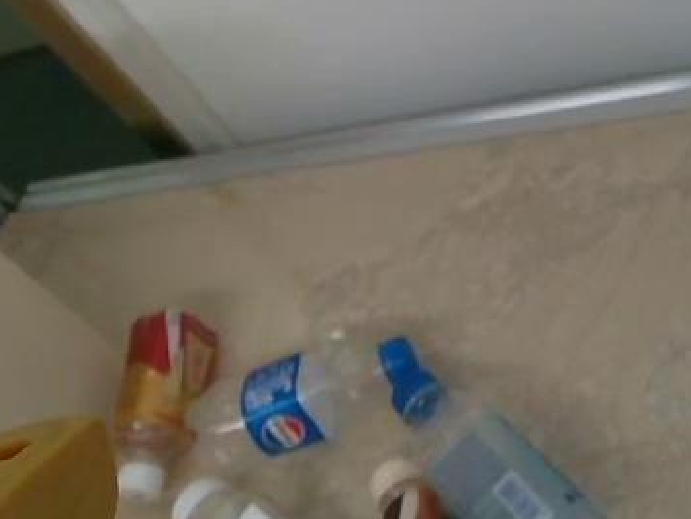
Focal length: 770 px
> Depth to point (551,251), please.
Approximately 54.0 cm.
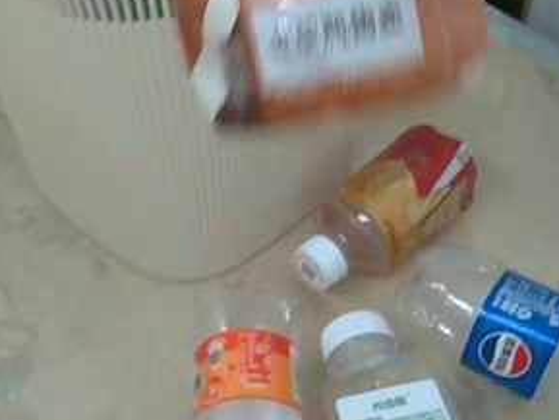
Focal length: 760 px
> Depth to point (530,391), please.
Approximately 40.5 cm.
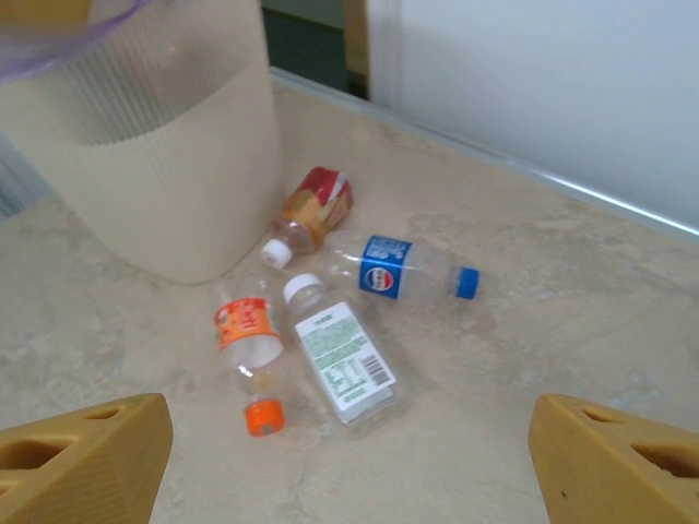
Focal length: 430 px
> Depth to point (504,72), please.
Approximately 59.2 cm.
